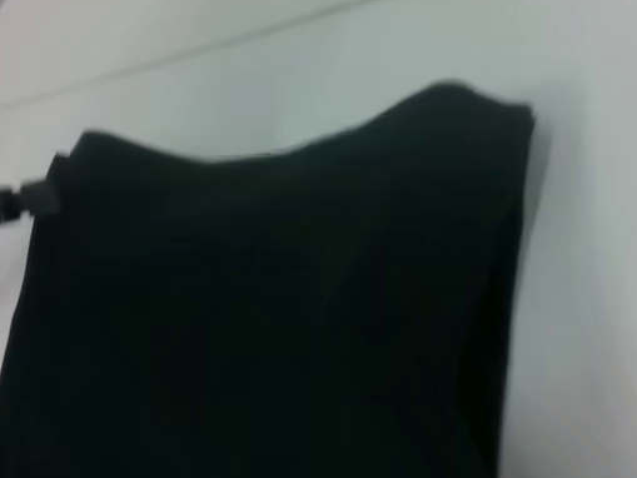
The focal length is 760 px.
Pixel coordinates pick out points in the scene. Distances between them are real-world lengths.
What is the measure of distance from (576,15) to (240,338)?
0.204 metres

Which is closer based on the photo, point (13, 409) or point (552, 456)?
point (552, 456)

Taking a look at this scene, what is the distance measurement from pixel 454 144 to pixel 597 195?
62 mm

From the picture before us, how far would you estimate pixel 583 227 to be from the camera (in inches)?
10.99

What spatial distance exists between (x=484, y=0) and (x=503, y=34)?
31mm

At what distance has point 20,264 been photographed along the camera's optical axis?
520 millimetres

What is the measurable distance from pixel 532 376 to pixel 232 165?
0.208 metres

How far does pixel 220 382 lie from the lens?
0.321 m

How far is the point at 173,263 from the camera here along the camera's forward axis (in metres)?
0.371

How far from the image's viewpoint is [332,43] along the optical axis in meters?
0.438

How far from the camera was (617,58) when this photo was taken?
31.0 centimetres

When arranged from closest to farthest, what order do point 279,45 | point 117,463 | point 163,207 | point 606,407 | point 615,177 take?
1. point 606,407
2. point 615,177
3. point 117,463
4. point 163,207
5. point 279,45

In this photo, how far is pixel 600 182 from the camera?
0.285 m

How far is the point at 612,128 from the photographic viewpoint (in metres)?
0.294

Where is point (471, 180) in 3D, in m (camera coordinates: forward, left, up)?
(0.306, -0.062, 0.024)

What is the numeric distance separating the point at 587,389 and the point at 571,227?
0.208 feet

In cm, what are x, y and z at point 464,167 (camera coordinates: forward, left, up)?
(31.0, -6.0, 3.0)

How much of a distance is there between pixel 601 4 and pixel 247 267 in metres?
0.194

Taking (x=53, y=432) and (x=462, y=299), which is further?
(x=53, y=432)

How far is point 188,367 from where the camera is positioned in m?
0.336

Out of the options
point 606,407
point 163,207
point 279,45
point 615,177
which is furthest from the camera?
point 279,45

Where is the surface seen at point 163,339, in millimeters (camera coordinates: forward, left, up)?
(352, 72, -47)

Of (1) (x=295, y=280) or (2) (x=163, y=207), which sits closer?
(1) (x=295, y=280)
